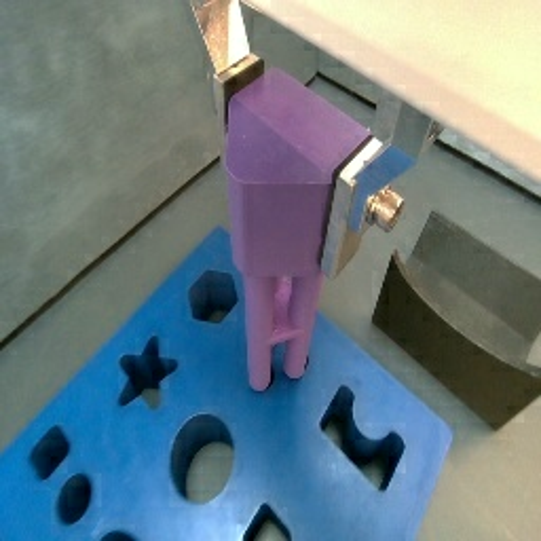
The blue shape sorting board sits 0.25m from the camera.
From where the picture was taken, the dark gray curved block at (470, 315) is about 0.31m away.
